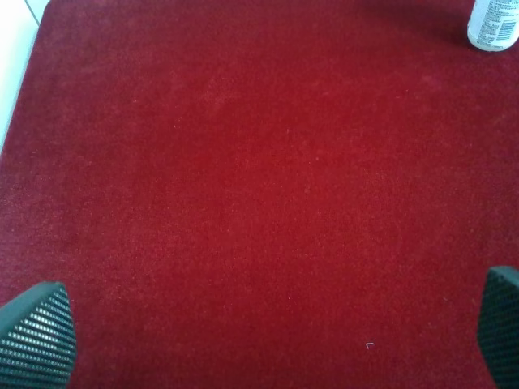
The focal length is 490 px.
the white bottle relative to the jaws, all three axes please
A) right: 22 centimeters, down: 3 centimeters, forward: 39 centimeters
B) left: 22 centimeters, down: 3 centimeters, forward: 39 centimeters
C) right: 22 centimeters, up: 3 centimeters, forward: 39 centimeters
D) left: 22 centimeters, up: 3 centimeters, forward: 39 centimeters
C
